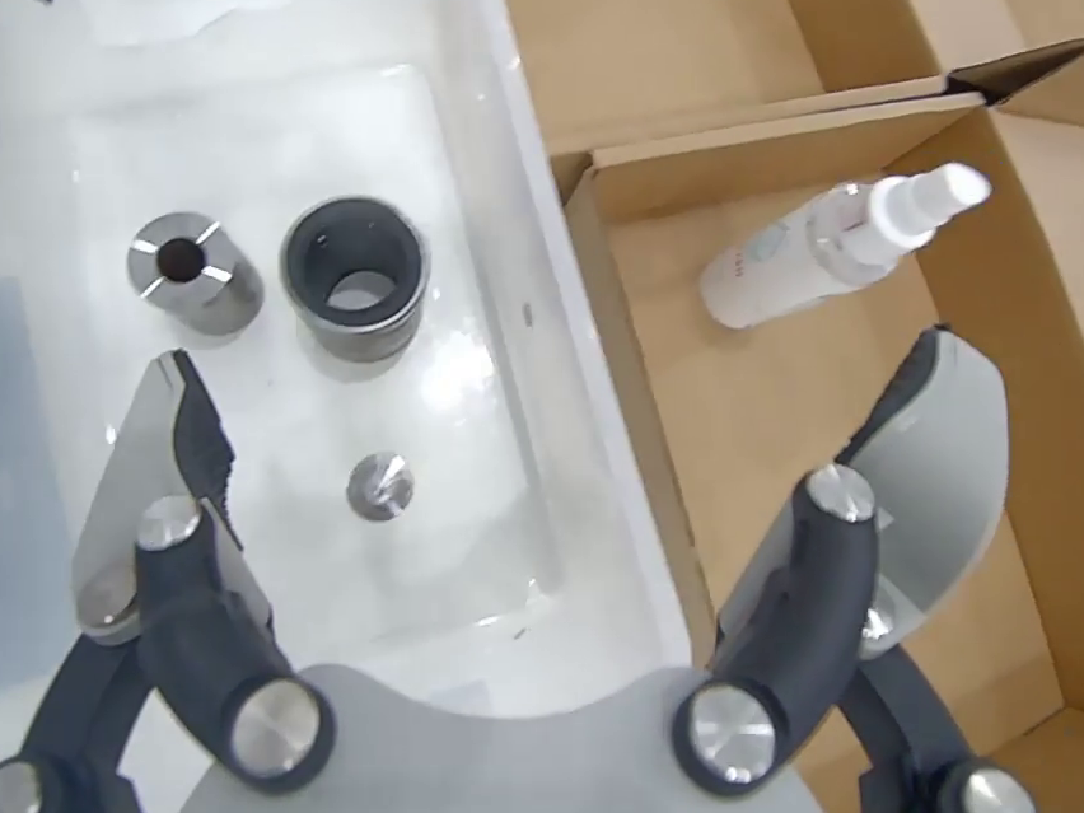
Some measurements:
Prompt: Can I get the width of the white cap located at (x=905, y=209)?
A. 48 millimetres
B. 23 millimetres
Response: B

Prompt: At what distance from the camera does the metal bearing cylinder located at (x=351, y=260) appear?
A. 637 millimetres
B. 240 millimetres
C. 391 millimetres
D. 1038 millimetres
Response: B

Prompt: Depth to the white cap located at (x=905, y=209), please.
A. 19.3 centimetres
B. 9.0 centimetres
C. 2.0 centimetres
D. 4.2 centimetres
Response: A

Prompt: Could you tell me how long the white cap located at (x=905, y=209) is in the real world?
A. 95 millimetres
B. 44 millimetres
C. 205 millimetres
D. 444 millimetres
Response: B

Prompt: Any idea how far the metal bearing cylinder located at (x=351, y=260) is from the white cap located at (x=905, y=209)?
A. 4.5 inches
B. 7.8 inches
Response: B

